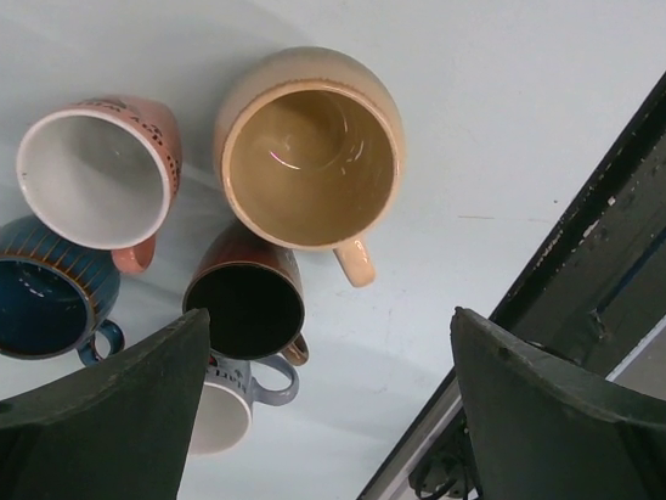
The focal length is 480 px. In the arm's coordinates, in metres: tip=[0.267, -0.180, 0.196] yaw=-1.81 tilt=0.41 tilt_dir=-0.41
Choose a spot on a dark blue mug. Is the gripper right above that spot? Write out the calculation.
Dark blue mug: at (35, 295)
Going straight down, the gripper lands at: (312, 164)
Gap right in the picture ~ -0.195 m
Gap up in the picture ~ -0.084 m
Picture right, in the arm's axes = (cos(yaw), sin(yaw)) = (cos(-1.81), sin(-1.81)) = (-0.237, -0.972)
Picture up, in the arm's axes = (-sin(yaw), cos(yaw)) = (0.972, -0.237)
Move = gap right * picture right + gap up * picture up = -0.195 * (-0.237, -0.972) + (-0.084) * (0.972, -0.237) = (-0.035, 0.209) m
Target = tip + move = (0.267, -0.180) + (-0.035, 0.209) = (0.232, 0.029) m
Length of the move = sqrt((-0.035)**2 + 0.209**2) = 0.212 m
Lined up (within 0.02 m)? 0.212 >= 0.02, so no
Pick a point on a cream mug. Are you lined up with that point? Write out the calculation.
Cream mug: at (309, 136)
Going straight down, the gripper lands at: (312, 164)
Gap right in the picture ~ -0.001 m
Gap up in the picture ~ 0.017 m
Picture right, in the arm's axes = (cos(yaw), sin(yaw)) = (cos(-1.81), sin(-1.81)) = (-0.237, -0.972)
Picture up, in the arm's axes = (-sin(yaw), cos(yaw)) = (0.972, -0.237)
Move = gap right * picture right + gap up * picture up = -0.001 * (-0.237, -0.972) + 0.017 * (0.972, -0.237) = (0.017, -0.003) m
Target = tip + move = (0.267, -0.180) + (0.017, -0.003) = (0.284, -0.183) m
Length of the move = sqrt(0.017**2 + (-0.003)**2) = 0.017 m
Lined up (within 0.02 m)? 0.017 < 0.02, so yes
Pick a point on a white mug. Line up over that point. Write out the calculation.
White mug: at (230, 392)
Going straight down, the gripper lands at: (312, 164)
Gap right in the picture ~ -0.055 m
Gap up in the picture ~ -0.119 m
Picture right, in the arm's axes = (cos(yaw), sin(yaw)) = (cos(-1.81), sin(-1.81)) = (-0.237, -0.972)
Picture up, in the arm's axes = (-sin(yaw), cos(yaw)) = (0.972, -0.237)
Move = gap right * picture right + gap up * picture up = -0.055 * (-0.237, -0.972) + (-0.119) * (0.972, -0.237) = (-0.103, 0.082) m
Target = tip + move = (0.267, -0.180) + (-0.103, 0.082) = (0.164, -0.098) m
Length of the move = sqrt((-0.103)**2 + 0.082**2) = 0.132 m
Lined up before the move (within 0.02 m)? 0.132 >= 0.02, so no
